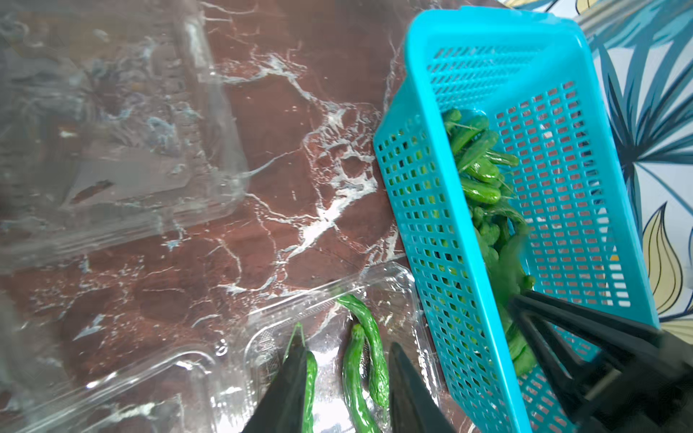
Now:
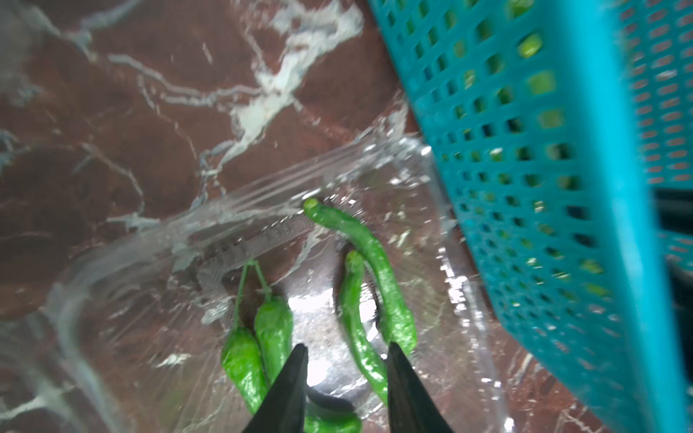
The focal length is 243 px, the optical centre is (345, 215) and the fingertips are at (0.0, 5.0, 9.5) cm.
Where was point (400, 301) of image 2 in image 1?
[385, 364]
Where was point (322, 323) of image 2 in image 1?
[329, 376]
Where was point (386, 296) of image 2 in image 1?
[376, 360]
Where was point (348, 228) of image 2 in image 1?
[357, 309]
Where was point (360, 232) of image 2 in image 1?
[364, 312]
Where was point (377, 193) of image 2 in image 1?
[375, 287]
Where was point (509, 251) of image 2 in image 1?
[453, 337]
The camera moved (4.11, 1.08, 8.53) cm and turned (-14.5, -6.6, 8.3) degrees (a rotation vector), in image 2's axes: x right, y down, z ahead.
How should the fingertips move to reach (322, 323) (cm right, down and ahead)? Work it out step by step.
In image 1: (329, 376)
Lens distortion: small
With the camera's turn undone = (329, 376) rotated by (14.5, 6.6, -8.3) degrees = (374, 298)
Disparity in x = 374 − 322 = 52 px
Pixels from centre = 374 − 345 = 29 px
Depth = (focal length × move right − pixels from centre × move ahead) ÷ disparity = (243 × 4.11 − 29 × 8.53) ÷ 52 = (998.73 − 247.37) ÷ 52 = 751.36 ÷ 52 = 14.4 cm
Right of the camera ≈ -1.4 cm
Down from the camera ≈ 6.0 cm
Offset = (right, down, depth) − fingertips = (-1.4, 6.0, 14.4) − (0.0, 5.0, 9.5) = (-1.4, 1.0, 4.9) cm
Would the fingertips close on that exact spot? no
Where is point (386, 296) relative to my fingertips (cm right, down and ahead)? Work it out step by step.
In image 1: (376, 360)
Lens distortion: small
With the camera's turn undone = (376, 360) rotated by (14.5, 6.6, -8.3) degrees = (415, 282)
Disparity in x = 415 − 386 = 29 px
Pixels from centre = 415 − 345 = 70 px
Depth = (focal length × move right − pixels from centre × move ahead) ÷ disparity = (243 × 4.11 − 70 × 8.53) ÷ 29 = (998.73 − 597.1) ÷ 29 = 401.63 ÷ 29 = 13.8 cm
Right of the camera ≈ 2.4 cm
Down from the camera ≈ 4.4 cm
Offset = (right, down, depth) − fingertips = (2.4, 4.4, 13.8) − (0.0, 5.0, 9.5) = (2.4, -0.6, 4.3) cm
Would the fingertips close on that exact spot? no
